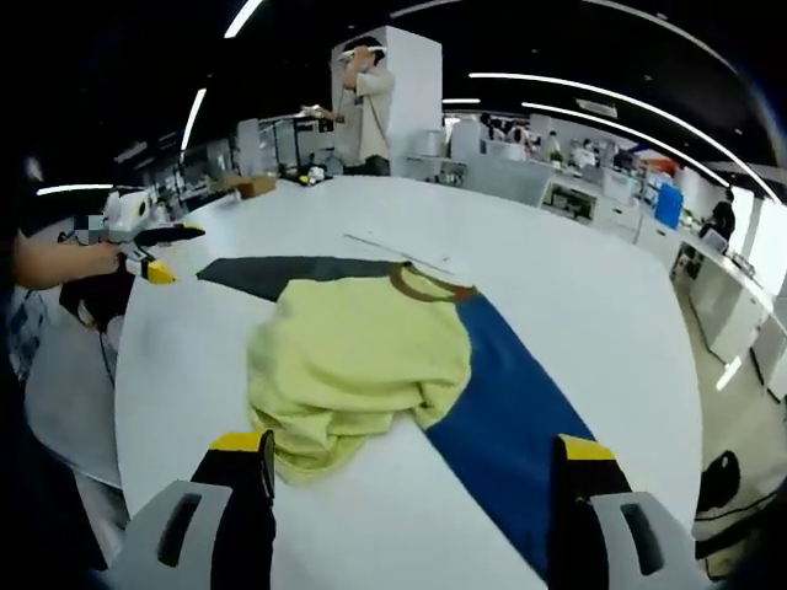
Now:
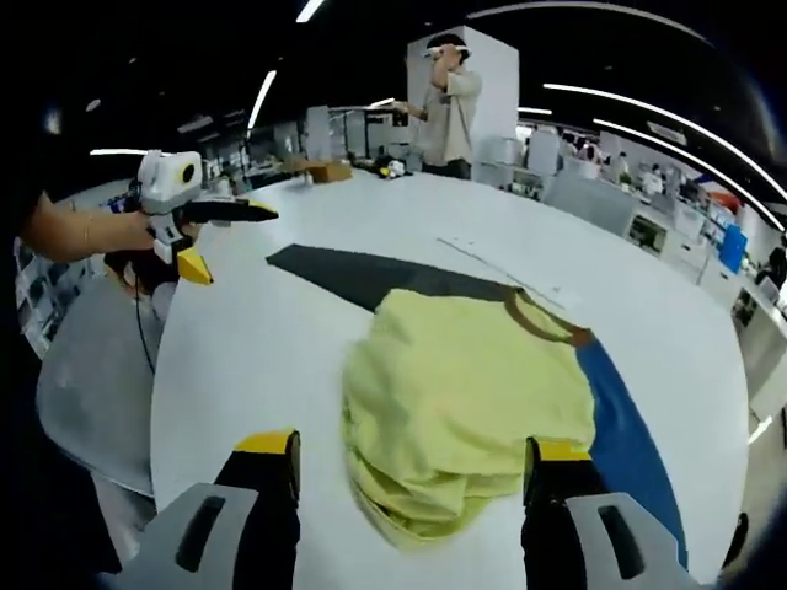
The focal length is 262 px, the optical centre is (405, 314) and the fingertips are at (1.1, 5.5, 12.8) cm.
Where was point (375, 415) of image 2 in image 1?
[264, 374]
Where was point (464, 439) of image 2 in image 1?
[336, 386]
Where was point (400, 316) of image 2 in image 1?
[292, 300]
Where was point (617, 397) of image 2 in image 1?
[504, 343]
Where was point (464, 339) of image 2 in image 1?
[348, 311]
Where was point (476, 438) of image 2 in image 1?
[348, 384]
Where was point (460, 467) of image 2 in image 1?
[327, 405]
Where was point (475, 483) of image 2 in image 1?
[344, 421]
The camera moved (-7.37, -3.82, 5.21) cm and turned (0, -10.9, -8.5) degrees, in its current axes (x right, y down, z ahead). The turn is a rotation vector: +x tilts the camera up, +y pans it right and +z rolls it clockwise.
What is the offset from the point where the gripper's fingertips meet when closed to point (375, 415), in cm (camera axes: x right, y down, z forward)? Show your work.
Same point in image 1: (264, 374)
Lens distortion: noticeable, but triangulation still works here
Corrected for the turn = (264, 374) rotated by (0, 10.9, 8.5) degrees = (316, 353)
Shift in y = 353 - 415 = -62 px
Pixels from centre = 353 - 314 = 39 px
Depth = (focal length × move down - pixels from centre × move ahead) / shift = (262 × (-3.82) - 39 × 5.21) / (-62) = (-1000.84 - 203.19) / (-62) = -1204.03 / (-62) = 19.4 cm
Right of the camera ≈ -2.4 cm
Down from the camera ≈ 7.9 cm
From the fingertips = (right, down, depth) - fingertips = (-2.4, 7.9, 19.4) - (1.1, 5.5, 12.8) = (-3.5, 2.4, 6.6) cm
Would closing now pinch that exact spot? no
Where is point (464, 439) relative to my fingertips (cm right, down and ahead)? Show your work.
Same point in image 1: (336, 386)
Lens distortion: too large to triangulate
Estimated depth ≈ 16.0 cm
Right of the camera ≈ 3.9 cm
Down from the camera ≈ 8.4 cm
From the fingertips = (right, down, depth) - fingertips = (3.9, 8.4, 16.0) - (1.1, 5.5, 12.8) = (2.8, 2.9, 3.2) cm
Would closing now pinch that exact spot? no
